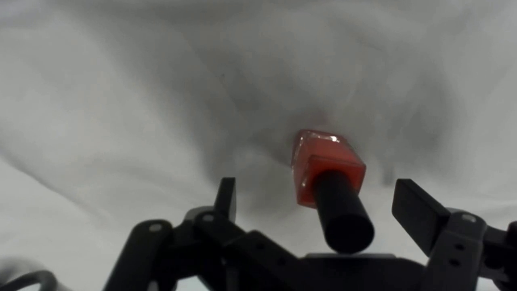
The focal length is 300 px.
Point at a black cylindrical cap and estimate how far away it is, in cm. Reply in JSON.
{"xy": [347, 225], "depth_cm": 10.5}
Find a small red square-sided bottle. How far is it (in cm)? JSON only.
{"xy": [324, 152], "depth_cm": 13.7}
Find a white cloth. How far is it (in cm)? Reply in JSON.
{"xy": [162, 93], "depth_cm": 16.8}
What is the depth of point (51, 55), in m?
0.162
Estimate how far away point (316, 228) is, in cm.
19.4
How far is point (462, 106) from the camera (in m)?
0.163
